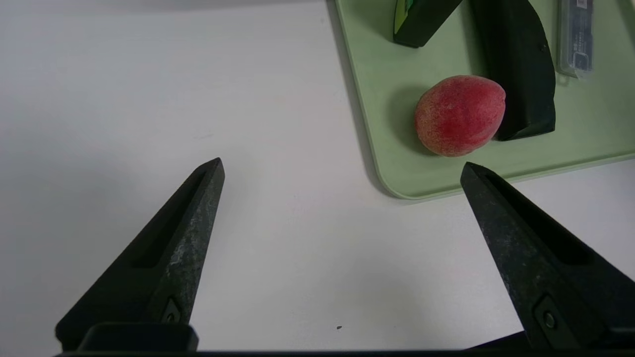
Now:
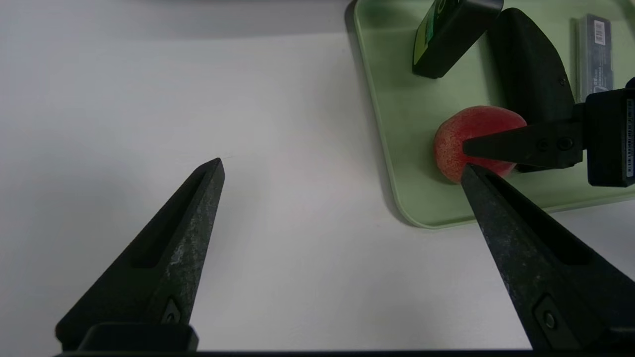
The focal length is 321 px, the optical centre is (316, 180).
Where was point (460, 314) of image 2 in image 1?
[442, 280]
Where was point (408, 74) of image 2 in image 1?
[388, 43]
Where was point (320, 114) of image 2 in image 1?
[300, 89]
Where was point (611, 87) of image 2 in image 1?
[590, 53]
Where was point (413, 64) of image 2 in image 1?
[394, 33]
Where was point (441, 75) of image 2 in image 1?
[422, 44]
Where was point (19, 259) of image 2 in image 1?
out of view
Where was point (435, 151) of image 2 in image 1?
[416, 122]
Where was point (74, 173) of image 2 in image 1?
[48, 159]
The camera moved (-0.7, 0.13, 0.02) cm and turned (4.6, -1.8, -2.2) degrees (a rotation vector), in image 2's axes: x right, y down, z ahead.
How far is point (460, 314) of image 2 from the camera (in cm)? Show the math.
Match in image 1: (442, 280)
Lens distortion: small
With the camera's turn undone = (442, 280) rotated by (-4.6, 1.8, 2.2) degrees = (453, 316)
Parallax in x = 453 − 460 = -7 px, too small to triangulate
Depth by eye ≈ 28.4 cm
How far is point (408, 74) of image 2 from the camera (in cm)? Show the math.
Match in image 1: (388, 43)
Lens distortion: small
With the camera's turn undone = (388, 43) rotated by (-4.6, 1.8, 2.2) degrees = (401, 75)
Parallax in x = 401 − 408 = -7 px, too small to triangulate
Depth by eye ≈ 34.3 cm
